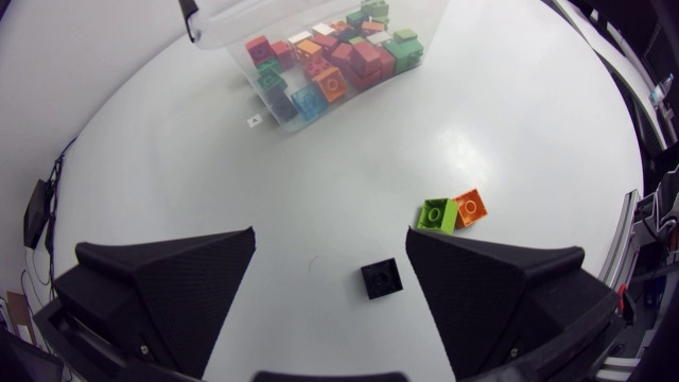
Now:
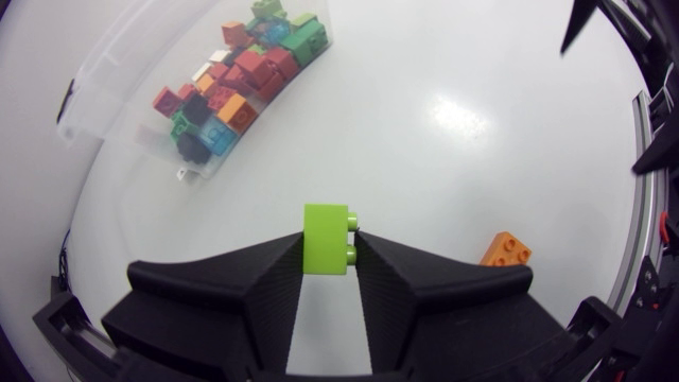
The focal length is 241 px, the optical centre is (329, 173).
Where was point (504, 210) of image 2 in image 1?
[513, 235]
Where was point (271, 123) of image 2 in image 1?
[358, 109]
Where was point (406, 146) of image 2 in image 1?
[461, 167]
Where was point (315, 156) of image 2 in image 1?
[393, 150]
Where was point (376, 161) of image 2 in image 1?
[438, 171]
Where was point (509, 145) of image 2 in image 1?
[527, 192]
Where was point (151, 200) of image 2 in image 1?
[204, 135]
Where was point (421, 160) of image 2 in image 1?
[469, 181]
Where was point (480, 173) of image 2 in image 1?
[504, 204]
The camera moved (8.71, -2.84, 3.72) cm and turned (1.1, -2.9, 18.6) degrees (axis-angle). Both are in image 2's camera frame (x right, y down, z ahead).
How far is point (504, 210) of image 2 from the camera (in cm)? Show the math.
In image 1: (513, 235)
Lens distortion: too large to triangulate
Depth ≈ 16.1 cm
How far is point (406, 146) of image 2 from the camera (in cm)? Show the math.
In image 1: (461, 167)
Lens distortion: too large to triangulate
Depth ≈ 20.2 cm
